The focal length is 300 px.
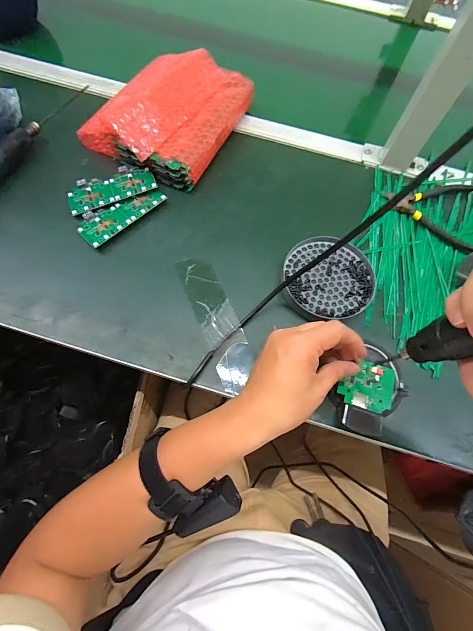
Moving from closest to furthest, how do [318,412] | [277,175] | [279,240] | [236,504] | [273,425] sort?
[273,425], [236,504], [318,412], [279,240], [277,175]

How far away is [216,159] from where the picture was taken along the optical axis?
0.46 meters

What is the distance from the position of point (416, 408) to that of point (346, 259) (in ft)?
0.64

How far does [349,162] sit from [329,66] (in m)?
0.47

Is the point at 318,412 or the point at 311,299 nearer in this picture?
the point at 318,412

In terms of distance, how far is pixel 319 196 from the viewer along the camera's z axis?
1.511ft

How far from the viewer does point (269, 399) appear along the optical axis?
262mm

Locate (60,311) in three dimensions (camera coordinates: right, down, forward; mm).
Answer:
(-208, -5, 361)

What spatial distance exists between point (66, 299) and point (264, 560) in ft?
1.22

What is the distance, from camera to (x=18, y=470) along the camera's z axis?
0.66m

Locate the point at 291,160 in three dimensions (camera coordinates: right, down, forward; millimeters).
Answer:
(86, -243, 474)

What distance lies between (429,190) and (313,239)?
211mm

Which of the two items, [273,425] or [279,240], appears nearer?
[273,425]

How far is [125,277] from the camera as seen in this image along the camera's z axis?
386 mm

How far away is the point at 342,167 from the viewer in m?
0.48

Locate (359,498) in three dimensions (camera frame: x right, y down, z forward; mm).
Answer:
(212, 314, 520)

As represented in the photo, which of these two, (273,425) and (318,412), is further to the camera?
(318,412)

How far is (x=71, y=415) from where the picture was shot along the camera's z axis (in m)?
0.73

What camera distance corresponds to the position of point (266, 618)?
0.854 ft

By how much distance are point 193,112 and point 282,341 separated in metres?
0.35

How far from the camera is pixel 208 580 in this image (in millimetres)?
312

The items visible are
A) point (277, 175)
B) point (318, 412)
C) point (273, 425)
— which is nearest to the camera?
point (273, 425)

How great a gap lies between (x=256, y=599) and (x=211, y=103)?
59.1 cm
